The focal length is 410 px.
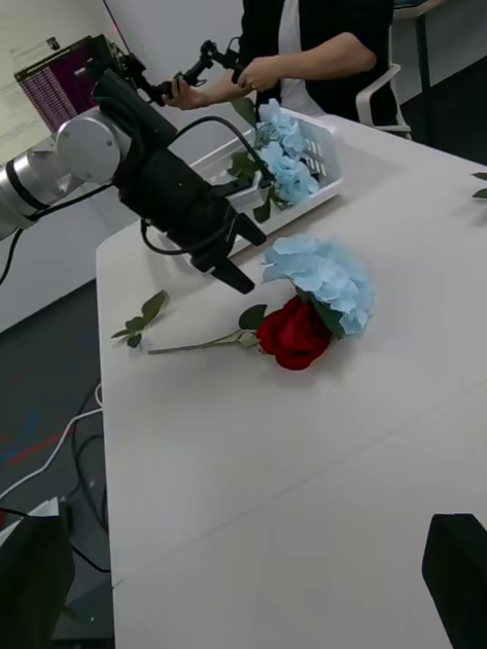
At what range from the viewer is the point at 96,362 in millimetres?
2097

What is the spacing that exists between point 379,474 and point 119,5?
242.5cm

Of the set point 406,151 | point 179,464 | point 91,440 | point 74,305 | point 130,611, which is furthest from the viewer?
point 74,305

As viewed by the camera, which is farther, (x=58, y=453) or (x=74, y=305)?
(x=74, y=305)

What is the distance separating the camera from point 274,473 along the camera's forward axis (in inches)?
17.29

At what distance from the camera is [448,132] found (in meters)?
2.303

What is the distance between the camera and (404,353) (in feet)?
1.568

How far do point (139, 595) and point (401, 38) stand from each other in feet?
10.143

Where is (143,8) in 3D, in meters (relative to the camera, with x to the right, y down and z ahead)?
(-0.497, -1.571, 1.994)

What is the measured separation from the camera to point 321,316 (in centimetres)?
50.2

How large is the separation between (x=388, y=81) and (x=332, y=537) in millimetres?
1408

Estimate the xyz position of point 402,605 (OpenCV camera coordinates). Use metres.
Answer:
(0.126, 0.223, 0.318)

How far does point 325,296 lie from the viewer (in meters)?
0.484

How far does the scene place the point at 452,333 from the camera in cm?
47.1

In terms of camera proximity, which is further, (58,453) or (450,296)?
(58,453)

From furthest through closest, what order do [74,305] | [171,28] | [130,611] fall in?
[74,305]
[171,28]
[130,611]

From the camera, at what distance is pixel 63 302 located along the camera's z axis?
271.3cm

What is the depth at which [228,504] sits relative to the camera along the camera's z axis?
1.430ft

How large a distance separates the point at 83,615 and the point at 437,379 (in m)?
1.313

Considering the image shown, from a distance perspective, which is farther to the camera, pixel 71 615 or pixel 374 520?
pixel 71 615

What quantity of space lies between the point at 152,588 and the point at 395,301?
0.440 meters

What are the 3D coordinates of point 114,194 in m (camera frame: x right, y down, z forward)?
(-0.775, -0.786, 2.427)

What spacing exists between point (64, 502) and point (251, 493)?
1383mm
